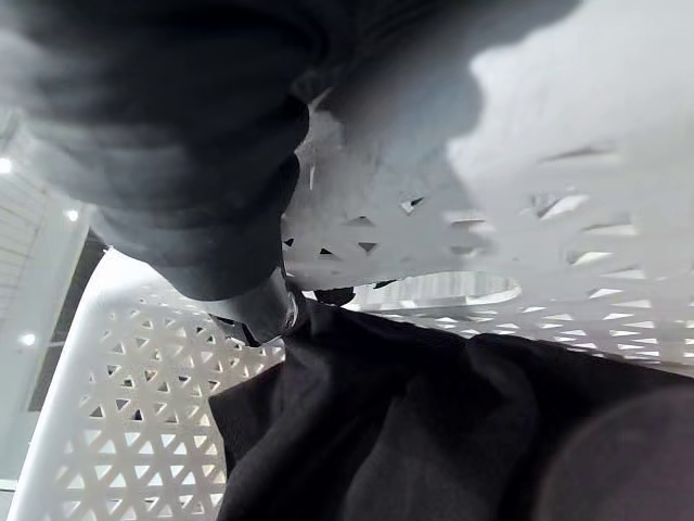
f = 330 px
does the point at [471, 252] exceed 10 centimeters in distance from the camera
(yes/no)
no

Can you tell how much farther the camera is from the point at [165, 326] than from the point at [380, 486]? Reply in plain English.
By about 7 centimeters.

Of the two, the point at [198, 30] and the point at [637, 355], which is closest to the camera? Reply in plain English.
Should be the point at [198, 30].

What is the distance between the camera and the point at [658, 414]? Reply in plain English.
13 centimeters or so.

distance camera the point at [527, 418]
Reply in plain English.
It's 12 centimeters away.

